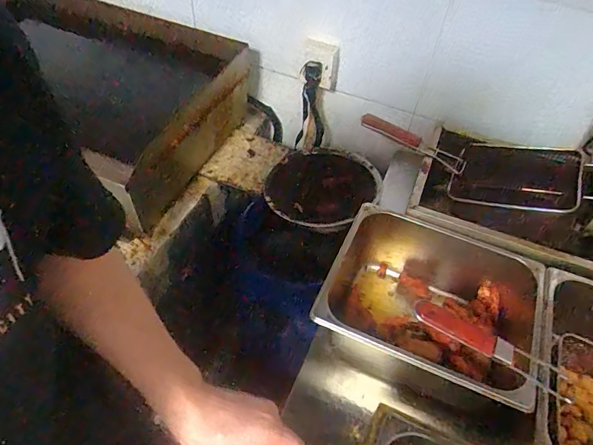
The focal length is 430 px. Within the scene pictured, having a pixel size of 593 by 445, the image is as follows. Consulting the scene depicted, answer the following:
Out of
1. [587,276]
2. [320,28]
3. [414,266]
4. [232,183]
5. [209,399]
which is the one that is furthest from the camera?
[232,183]

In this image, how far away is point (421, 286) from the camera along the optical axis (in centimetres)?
82.0

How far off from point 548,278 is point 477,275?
11.2 cm

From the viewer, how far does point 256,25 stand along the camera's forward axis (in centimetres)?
100.8

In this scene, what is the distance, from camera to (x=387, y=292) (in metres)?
0.830

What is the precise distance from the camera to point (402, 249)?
2.679 feet

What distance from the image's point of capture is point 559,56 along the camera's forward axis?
29.28 inches

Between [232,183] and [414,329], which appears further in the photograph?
[232,183]

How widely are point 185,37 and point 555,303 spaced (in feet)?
3.191

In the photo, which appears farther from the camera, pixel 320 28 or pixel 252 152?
pixel 252 152

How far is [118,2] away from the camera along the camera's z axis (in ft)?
3.548

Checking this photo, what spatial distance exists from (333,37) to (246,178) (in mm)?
369

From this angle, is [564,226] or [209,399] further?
[564,226]

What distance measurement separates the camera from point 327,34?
916 millimetres

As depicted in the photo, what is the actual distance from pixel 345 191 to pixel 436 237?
323mm

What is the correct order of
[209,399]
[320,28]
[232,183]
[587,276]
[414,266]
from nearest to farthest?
[209,399] → [587,276] → [414,266] → [320,28] → [232,183]

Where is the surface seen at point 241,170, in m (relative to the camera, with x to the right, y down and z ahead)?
(-0.131, -0.126, 1.033)

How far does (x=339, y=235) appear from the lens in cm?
92.3

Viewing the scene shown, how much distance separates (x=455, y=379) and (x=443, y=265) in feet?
0.852

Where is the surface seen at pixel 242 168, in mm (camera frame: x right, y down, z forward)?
(-130, -132, 1035)

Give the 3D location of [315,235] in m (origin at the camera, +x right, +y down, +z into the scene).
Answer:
(0.043, 0.028, 0.946)

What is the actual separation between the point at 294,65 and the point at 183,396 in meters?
0.827

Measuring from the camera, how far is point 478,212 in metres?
0.826
